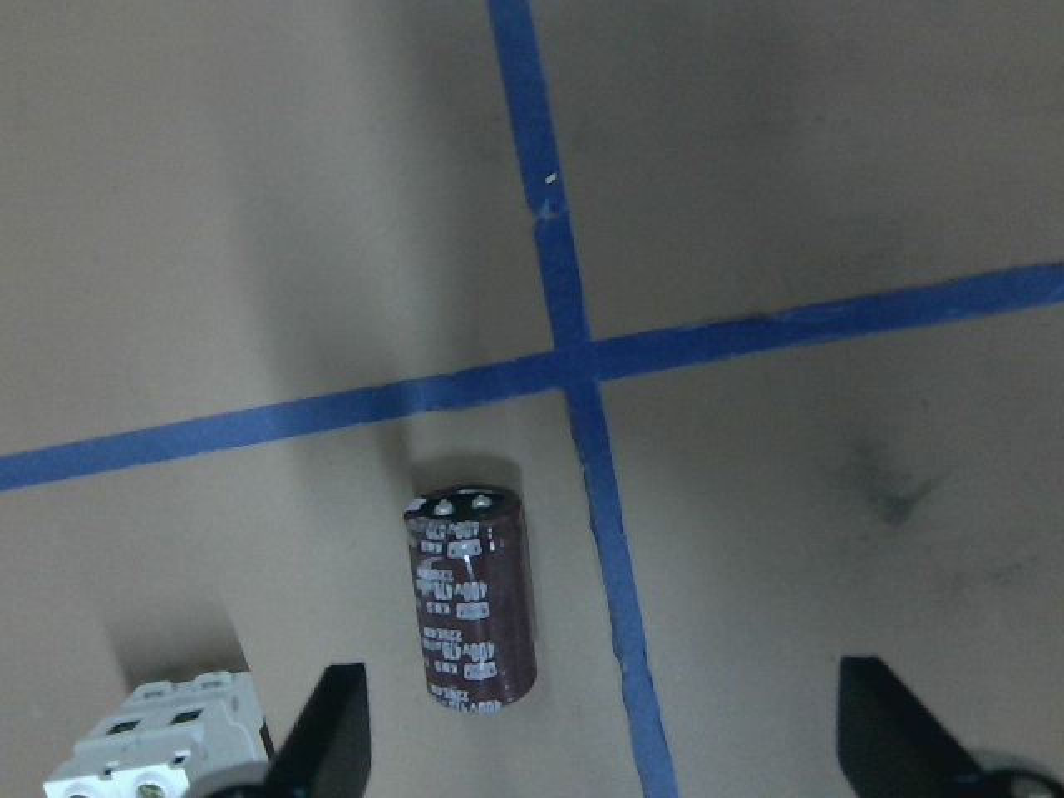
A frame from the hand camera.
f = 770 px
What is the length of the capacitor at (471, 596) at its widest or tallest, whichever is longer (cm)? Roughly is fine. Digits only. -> 6
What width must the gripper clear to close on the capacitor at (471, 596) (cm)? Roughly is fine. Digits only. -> 3
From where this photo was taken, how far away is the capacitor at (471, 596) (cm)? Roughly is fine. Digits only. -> 19
